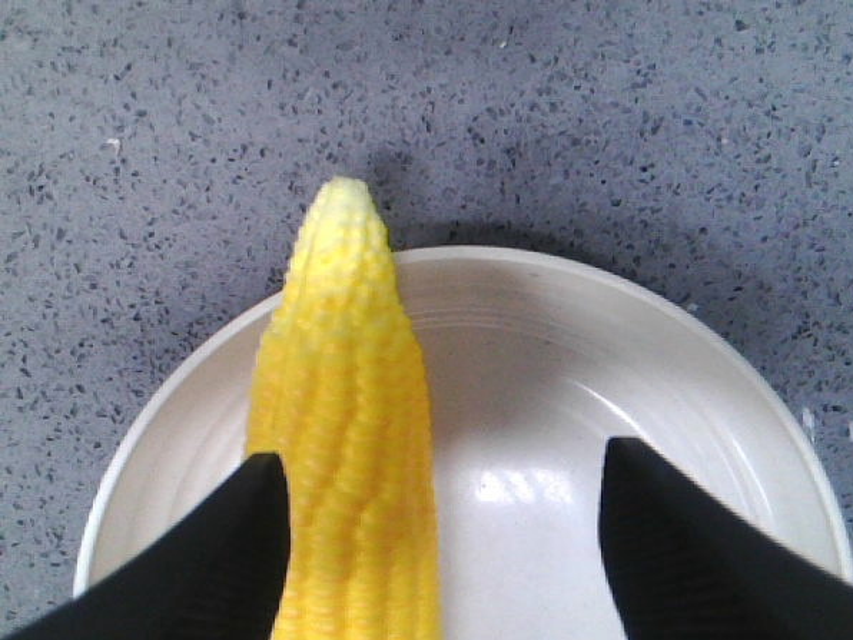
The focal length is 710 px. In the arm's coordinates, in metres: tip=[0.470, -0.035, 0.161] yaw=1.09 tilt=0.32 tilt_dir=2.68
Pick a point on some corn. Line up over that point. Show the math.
Corn: pixel (338, 390)
Going straight down, the gripper lands at: (439, 431)
Error right in the image ≈ -0.022 m
Error up in the image ≈ 0.012 m
Image right, in the arm's axes = (cos(yaw), sin(yaw)) = (cos(1.09), sin(1.09)) = (0.462, 0.887)
Image up, in the arm's axes = (-sin(yaw), cos(yaw)) = (-0.887, 0.462)
Move = error right × image right + error up × image up = -0.022 × (0.462, 0.887) + 0.012 × (-0.887, 0.462) = (-0.021, -0.014) m
New position = tip + move = (0.470, -0.035) + (-0.021, -0.014) = (0.449, -0.049) m
Length of the move = √((-0.021)² + (-0.014)²) = 0.025 m
Lined up to begin with (within 0.02 m)? 0.025 ≥ 0.02, so no
